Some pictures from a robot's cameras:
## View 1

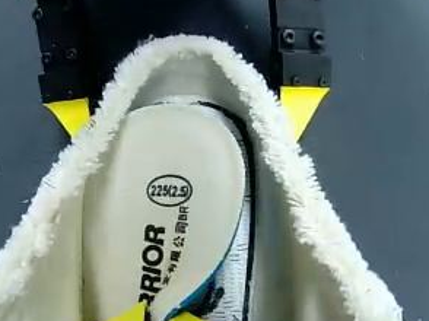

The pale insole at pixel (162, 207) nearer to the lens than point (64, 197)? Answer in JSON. {"answer": false}
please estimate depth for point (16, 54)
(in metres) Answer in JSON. {"answer_m": 0.151}
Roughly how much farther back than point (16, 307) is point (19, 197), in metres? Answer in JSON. {"answer_m": 0.078}
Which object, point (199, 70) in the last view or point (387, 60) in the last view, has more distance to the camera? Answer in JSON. {"answer": "point (387, 60) in the last view"}
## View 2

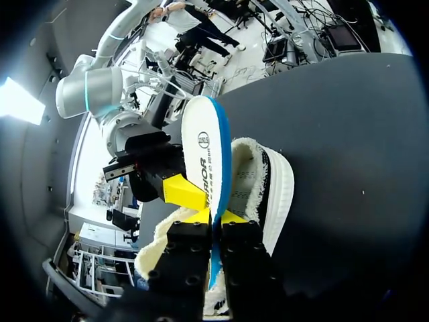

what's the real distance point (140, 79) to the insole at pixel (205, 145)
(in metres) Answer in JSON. {"answer_m": 1.443}
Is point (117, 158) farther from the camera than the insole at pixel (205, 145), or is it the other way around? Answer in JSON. {"answer": "point (117, 158)"}
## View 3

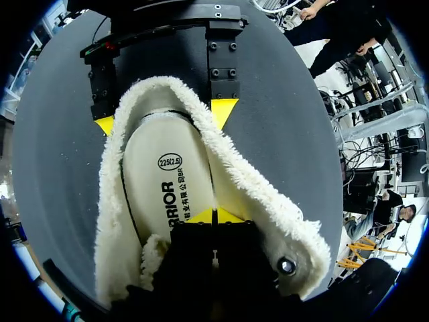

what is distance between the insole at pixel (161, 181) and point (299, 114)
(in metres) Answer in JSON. {"answer_m": 0.178}
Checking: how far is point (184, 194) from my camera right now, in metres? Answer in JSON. {"answer_m": 0.090}
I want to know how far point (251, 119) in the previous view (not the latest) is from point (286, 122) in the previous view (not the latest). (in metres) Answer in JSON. {"answer_m": 0.060}
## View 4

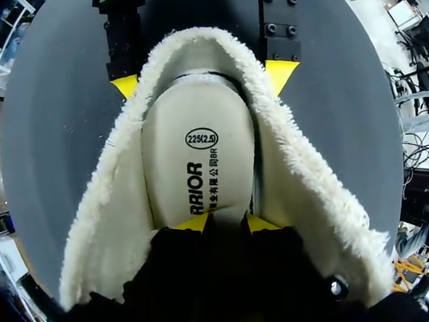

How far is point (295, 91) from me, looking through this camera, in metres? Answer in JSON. {"answer_m": 0.115}
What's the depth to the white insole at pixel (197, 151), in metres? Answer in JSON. {"answer_m": 0.087}
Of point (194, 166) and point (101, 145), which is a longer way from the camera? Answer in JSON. {"answer": "point (101, 145)"}
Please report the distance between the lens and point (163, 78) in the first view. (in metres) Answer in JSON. {"answer_m": 0.111}
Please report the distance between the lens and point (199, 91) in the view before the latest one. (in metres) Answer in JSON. {"answer_m": 0.131}
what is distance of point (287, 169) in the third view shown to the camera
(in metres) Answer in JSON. {"answer_m": 0.145}
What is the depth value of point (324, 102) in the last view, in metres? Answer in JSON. {"answer_m": 0.115}
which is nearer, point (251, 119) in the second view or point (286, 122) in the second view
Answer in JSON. {"answer": "point (286, 122) in the second view"}
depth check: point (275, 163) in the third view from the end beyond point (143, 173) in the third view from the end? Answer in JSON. {"answer": false}
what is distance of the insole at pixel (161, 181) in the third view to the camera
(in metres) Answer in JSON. {"answer_m": 0.086}
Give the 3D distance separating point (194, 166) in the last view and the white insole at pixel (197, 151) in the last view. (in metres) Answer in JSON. {"answer_m": 0.008}
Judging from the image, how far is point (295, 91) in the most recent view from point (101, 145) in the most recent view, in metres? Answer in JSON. {"answer_m": 0.163}
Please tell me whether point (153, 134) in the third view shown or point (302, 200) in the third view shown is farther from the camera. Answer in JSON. {"answer": "point (302, 200) in the third view shown"}
